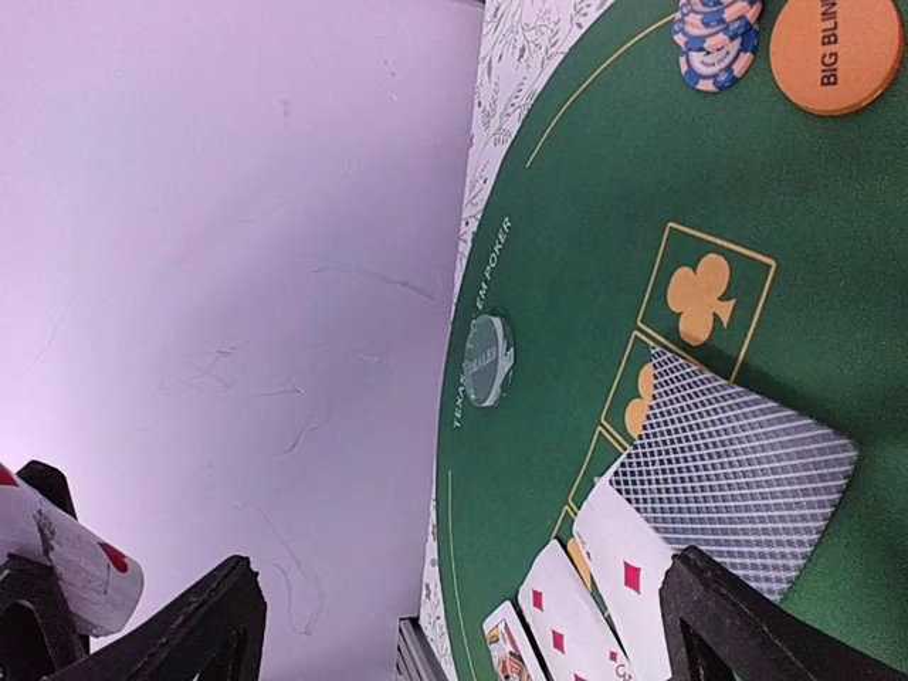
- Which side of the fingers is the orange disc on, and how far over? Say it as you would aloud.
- Right: one hundred six millimetres
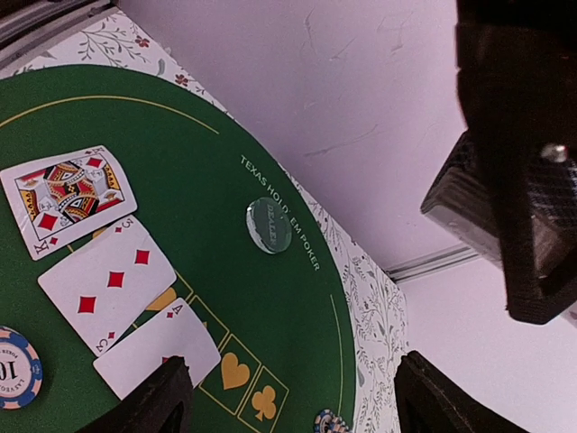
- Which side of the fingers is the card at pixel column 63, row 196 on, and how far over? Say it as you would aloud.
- Left: one hundred forty-four millimetres
